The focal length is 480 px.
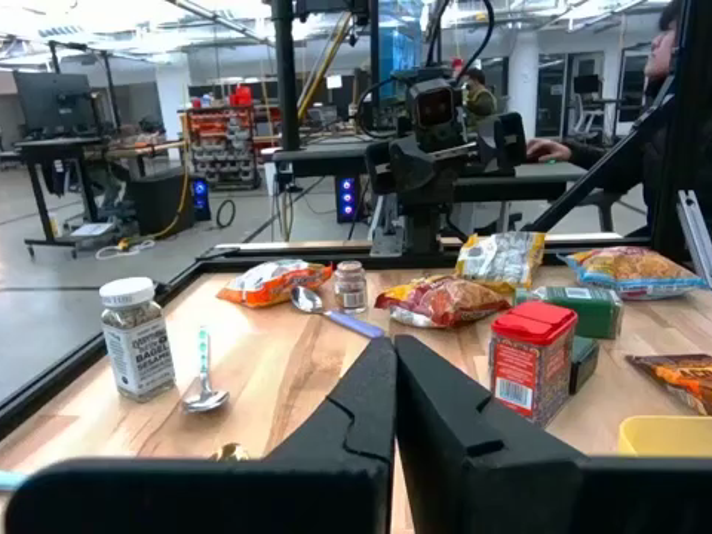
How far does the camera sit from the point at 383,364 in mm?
89

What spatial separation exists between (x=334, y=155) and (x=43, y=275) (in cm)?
335.6

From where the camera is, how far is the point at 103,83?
16.030 feet

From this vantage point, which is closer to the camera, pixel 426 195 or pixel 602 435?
pixel 602 435

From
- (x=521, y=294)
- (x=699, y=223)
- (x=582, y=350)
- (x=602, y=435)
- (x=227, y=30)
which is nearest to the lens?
(x=602, y=435)

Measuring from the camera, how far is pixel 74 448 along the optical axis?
38.0 cm

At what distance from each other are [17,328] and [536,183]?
2.91 meters

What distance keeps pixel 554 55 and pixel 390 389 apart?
5.10 meters

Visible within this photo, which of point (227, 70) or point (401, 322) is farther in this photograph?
point (227, 70)

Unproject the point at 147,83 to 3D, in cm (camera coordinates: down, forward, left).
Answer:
(-188.3, 488.7, 214.4)

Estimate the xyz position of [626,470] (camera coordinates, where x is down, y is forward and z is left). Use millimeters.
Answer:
(15, 35, -20)

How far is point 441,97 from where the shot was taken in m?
0.57

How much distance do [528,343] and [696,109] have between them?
1.732ft

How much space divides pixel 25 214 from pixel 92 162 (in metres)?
1.57

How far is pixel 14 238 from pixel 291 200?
4596 millimetres

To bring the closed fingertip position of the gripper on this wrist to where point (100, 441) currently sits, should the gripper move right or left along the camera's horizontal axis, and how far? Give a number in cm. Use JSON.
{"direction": "left", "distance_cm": 21.9}

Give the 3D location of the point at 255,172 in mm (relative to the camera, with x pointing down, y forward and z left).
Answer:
(-998, 5089, 1064)

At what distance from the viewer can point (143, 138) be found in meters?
4.73

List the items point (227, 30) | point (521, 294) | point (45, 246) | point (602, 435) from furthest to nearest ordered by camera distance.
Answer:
point (227, 30)
point (45, 246)
point (521, 294)
point (602, 435)

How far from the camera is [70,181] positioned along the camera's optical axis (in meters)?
4.40

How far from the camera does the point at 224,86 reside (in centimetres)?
484.2

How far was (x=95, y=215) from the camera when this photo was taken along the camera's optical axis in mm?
4459

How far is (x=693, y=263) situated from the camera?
68.6 centimetres

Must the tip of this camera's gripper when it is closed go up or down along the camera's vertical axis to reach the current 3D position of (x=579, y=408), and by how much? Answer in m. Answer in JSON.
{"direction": "down", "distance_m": 0.097}

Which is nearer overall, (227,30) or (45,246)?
(45,246)

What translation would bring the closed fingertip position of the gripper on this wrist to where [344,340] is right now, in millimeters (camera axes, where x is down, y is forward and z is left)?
(63, 432, 21)

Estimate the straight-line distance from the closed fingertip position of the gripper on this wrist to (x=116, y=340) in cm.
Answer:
39.4
